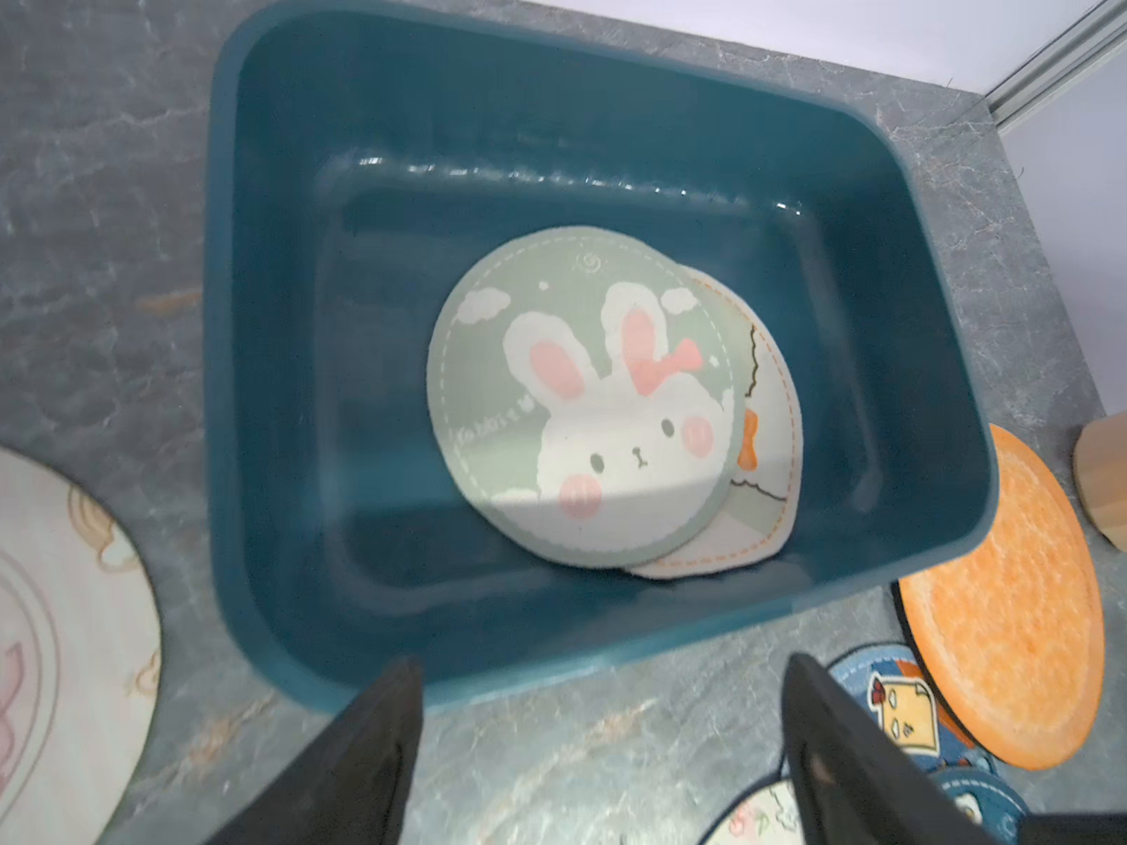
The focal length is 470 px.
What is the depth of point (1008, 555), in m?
0.335
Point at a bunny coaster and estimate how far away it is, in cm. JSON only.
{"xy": [592, 367], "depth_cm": 25.8}
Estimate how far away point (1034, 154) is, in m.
0.470
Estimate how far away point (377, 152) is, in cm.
24.8
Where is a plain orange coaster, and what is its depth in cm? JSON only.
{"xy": [1004, 608], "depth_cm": 32.1}
